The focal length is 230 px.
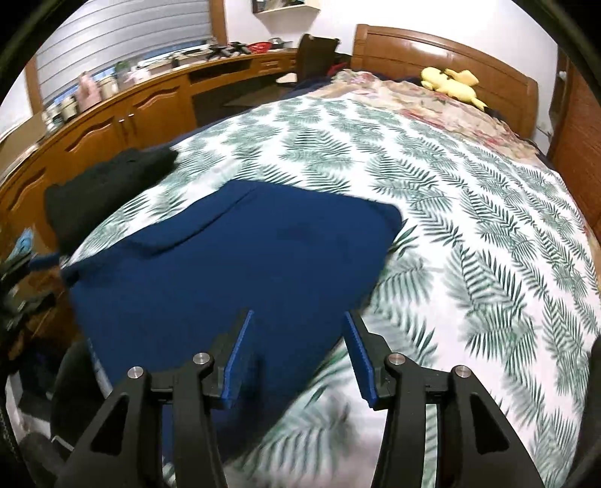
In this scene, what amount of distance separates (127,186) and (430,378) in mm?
545

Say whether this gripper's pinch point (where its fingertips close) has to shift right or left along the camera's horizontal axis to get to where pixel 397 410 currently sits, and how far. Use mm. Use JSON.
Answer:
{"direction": "right", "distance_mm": 26}

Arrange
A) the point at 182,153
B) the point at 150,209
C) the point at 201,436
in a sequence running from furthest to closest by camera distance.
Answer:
the point at 182,153
the point at 150,209
the point at 201,436

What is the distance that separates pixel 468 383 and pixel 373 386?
0.118ft

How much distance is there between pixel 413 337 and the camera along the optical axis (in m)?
0.234

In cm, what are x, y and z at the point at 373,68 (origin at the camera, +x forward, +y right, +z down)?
(116.5, 50.5, -130.2)

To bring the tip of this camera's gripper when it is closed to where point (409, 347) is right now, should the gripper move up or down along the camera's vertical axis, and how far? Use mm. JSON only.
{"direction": "down", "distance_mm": 67}

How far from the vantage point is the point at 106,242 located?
315 mm

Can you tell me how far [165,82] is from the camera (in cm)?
75.6

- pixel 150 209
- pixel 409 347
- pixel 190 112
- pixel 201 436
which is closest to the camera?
pixel 201 436

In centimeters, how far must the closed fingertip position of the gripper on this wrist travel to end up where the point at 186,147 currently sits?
67.0

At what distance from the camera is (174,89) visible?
0.824m

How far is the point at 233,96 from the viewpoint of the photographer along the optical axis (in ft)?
4.057

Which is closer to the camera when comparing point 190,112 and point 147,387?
point 147,387

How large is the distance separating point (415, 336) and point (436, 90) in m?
1.528

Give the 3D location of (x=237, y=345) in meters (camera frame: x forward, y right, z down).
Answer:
(0.081, -0.024, 0.034)

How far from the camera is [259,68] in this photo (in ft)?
4.062

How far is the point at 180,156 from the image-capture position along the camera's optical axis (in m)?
0.542

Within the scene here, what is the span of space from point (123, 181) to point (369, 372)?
1.784 feet

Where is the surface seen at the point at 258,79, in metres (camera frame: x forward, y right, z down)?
(1.288, -0.309, -1.264)

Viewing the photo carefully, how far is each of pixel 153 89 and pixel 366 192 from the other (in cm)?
111.2

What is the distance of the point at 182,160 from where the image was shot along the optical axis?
0.524m

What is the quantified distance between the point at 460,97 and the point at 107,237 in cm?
178.0

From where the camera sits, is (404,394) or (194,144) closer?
(404,394)

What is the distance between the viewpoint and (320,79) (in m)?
1.185

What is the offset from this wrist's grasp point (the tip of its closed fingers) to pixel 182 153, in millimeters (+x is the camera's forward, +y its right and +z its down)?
(426, -341, -329)
